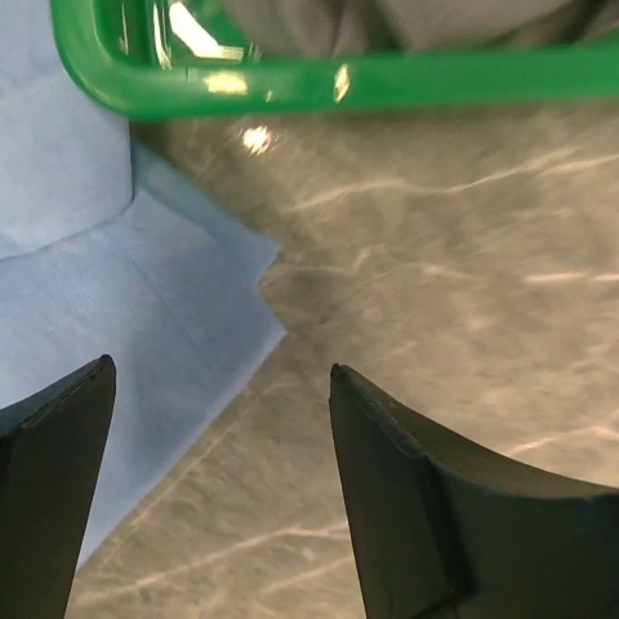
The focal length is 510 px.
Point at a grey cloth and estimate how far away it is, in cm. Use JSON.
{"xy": [286, 26], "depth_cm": 14.8}
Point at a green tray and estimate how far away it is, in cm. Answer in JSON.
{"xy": [178, 76], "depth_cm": 11.2}
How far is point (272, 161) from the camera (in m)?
0.181
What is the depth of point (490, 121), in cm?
18.2
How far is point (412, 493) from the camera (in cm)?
7.8
